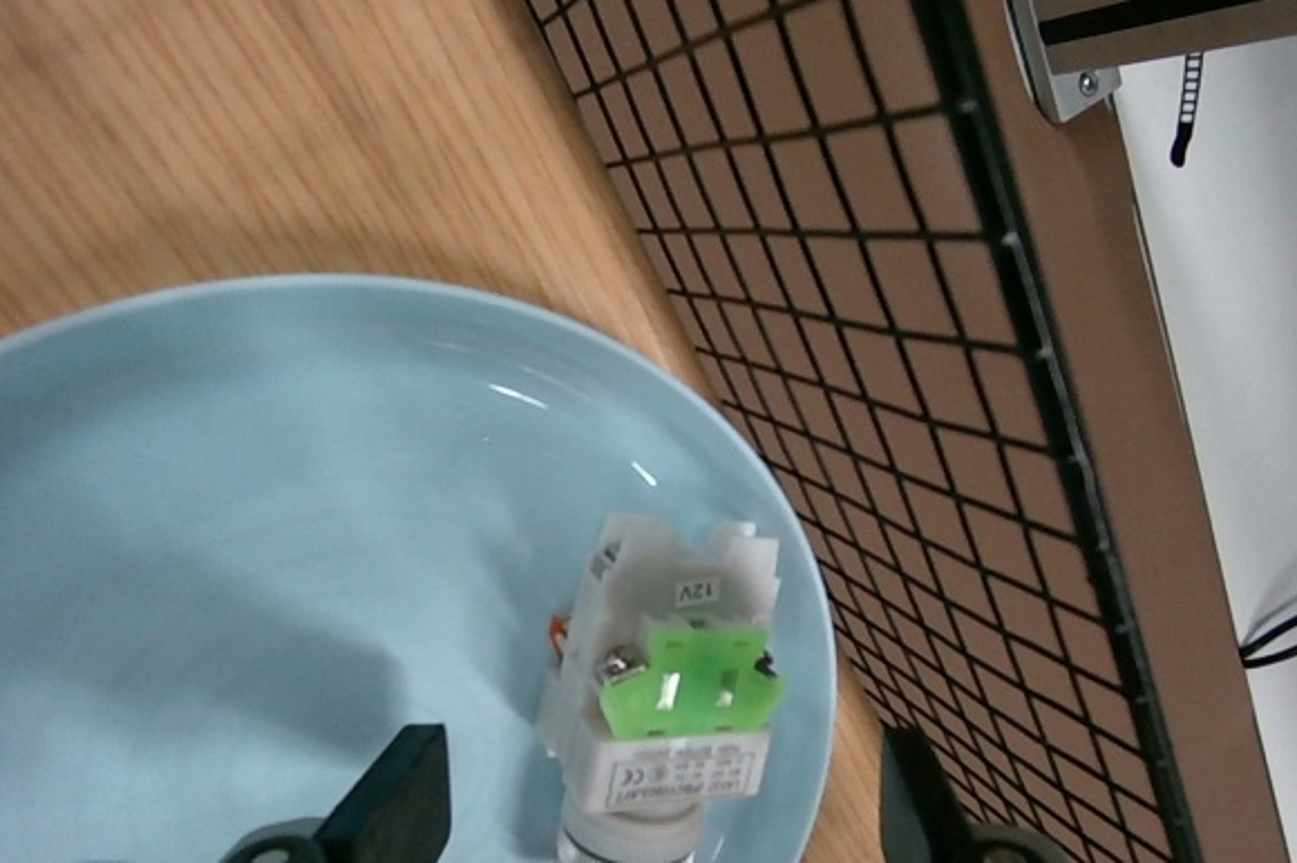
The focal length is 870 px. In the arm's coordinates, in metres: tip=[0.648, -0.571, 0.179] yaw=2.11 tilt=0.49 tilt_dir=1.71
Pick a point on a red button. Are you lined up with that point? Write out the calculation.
Red button: at (658, 747)
Where the gripper would land: (663, 786)
Gap right in the image ≈ -0.003 m
Gap up in the image ≈ 0.014 m
Image right, in the arm's axes = (cos(yaw), sin(yaw)) = (cos(2.11), sin(2.11)) = (-0.513, 0.858)
Image up, in the arm's axes = (-sin(yaw), cos(yaw)) = (-0.858, -0.513)
Move = gap right × image right + gap up × image up = -0.003 × (-0.513, 0.858) + 0.014 × (-0.858, -0.513) = (-0.010, -0.010) m
Goal = tip + move = (0.648, -0.571) + (-0.010, -0.010) = (0.638, -0.581) m
Length of the move = √((-0.010)² + (-0.010)²) = 0.014 m
Lined up (within 0.02 m)? 0.014 < 0.02, so yes
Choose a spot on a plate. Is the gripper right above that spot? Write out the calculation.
Plate: at (242, 539)
Where the gripper would land: (663, 786)
Gap right in the image ≈ -0.065 m
Gap up in the image ≈ 0.054 m
Image right, in the arm's axes = (cos(yaw), sin(yaw)) = (cos(2.11), sin(2.11)) = (-0.513, 0.858)
Image up, in the arm's axes = (-sin(yaw), cos(yaw)) = (-0.858, -0.513)
Move = gap right × image right + gap up × image up = -0.065 × (-0.513, 0.858) + 0.054 × (-0.858, -0.513) = (-0.013, -0.083) m
Goal = tip + move = (0.648, -0.571) + (-0.013, -0.083) = (0.635, -0.654) m
Length of the move = √((-0.013)² + (-0.083)²) = 0.084 m
Lined up (within 0.02 m)? 0.084 ≥ 0.02, so no
